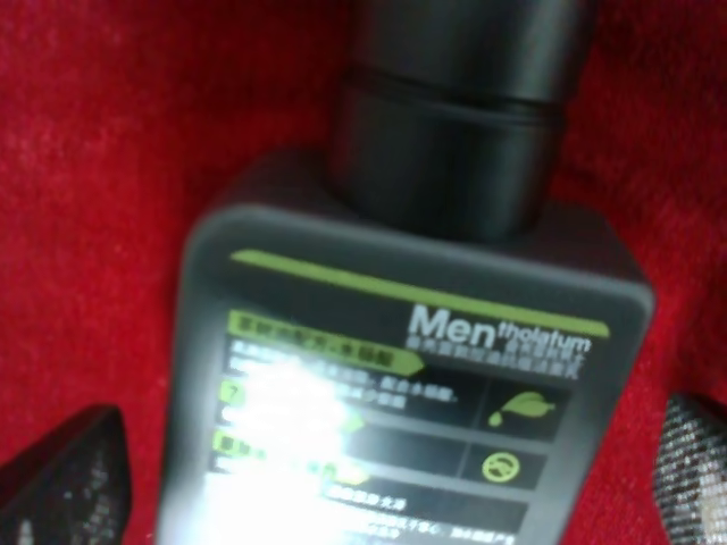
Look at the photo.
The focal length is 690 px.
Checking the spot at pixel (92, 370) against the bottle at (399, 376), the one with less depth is the bottle at (399, 376).
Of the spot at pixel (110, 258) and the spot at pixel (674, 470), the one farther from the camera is the spot at pixel (110, 258).
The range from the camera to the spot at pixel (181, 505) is 0.11 metres.
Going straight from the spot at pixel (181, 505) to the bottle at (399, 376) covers 0.04 metres.
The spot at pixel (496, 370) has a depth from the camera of 0.09 metres.
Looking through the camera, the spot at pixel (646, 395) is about 0.13 metres away.
